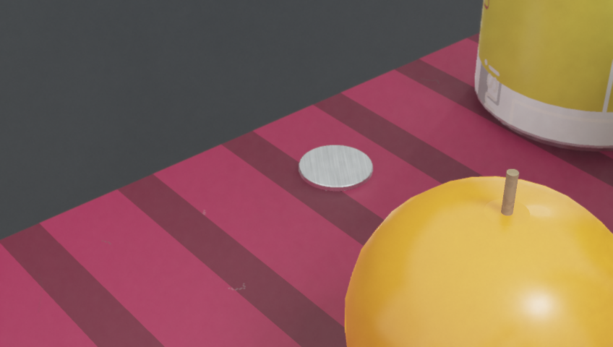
> Which one is more in the foreground, the coin located at (335, 168) or the spot at pixel (442, 269)?
the spot at pixel (442, 269)
> Give the 3D distance separating the coin located at (335, 168) and the spot at pixel (361, 99).
roughly 4.9 centimetres
> Kindly provide the distance between the spot at pixel (147, 4) and the spot at pixel (530, 344).
roughly 45.9 centimetres
> Which one is closer up, the spot at pixel (582, 198) or the spot at pixel (530, 344)?
the spot at pixel (530, 344)
> How much distance separates the camera from the spot at pixel (392, 29)?
roughly 77.3 centimetres
> What's the camera depth reading for the spot at pixel (519, 37)?
roughly 32.8 centimetres
> What's the distance between the spot at pixel (519, 37) and the spot at pixel (442, 269)?
roughly 14.6 centimetres
